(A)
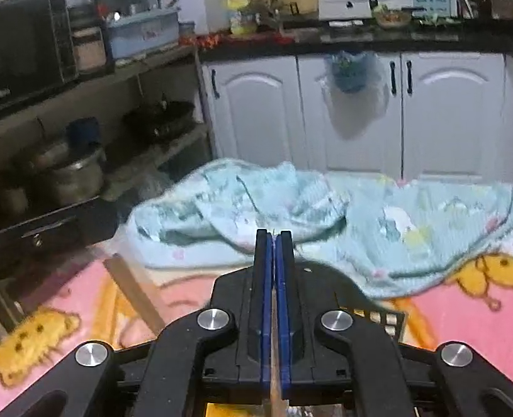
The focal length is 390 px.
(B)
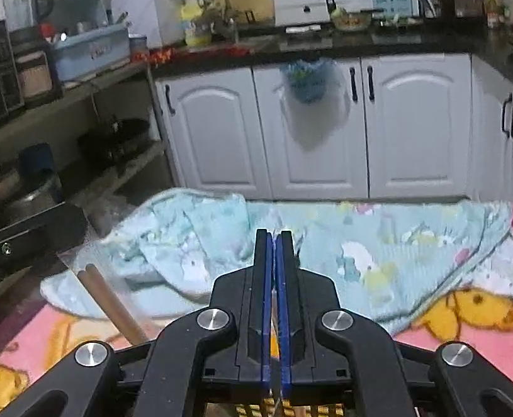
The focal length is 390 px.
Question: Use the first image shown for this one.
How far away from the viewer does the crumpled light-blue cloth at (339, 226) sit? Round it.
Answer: 2 feet

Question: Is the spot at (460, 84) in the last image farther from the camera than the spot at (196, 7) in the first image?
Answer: no

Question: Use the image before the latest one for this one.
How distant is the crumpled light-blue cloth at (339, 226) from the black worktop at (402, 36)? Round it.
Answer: 3 feet

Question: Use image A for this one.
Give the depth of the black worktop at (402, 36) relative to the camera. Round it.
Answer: 4 feet

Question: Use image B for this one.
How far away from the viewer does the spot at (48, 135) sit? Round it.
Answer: 5 feet

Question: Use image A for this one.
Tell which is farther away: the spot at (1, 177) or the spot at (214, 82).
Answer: the spot at (214, 82)

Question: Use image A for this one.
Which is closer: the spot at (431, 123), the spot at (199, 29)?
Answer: the spot at (431, 123)

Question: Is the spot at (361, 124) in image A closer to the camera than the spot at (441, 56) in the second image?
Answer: no

